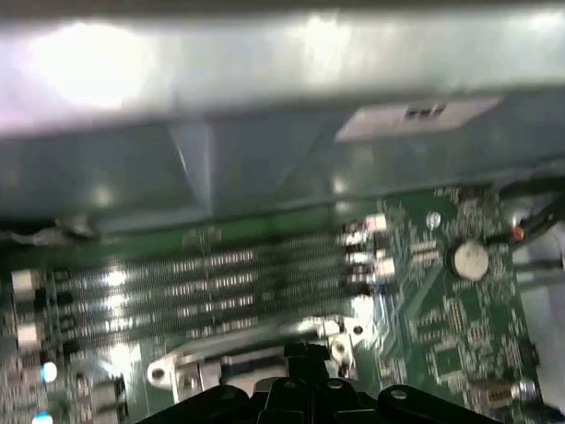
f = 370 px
which is nearer, point column 311, row 378 or point column 64, row 373

Point column 311, row 378 is closer.

Depth of point column 257, row 229 from the viewer? In millimeters, please.

176 mm from the camera.

Point column 158, row 170 is it farther from camera than point column 364, row 214? Answer yes or no.

No

how much further is point column 365, row 157 than point column 292, row 134 from the cam
In millimeters, please.

28 mm farther.

Point column 257, row 229 to point column 292, row 134, how far? In millimeters, please.

Approximately 107 mm.

Tell me how far it is between point column 311, row 378 and point column 158, row 170. In millimeters, please.

Estimated: 85 mm.

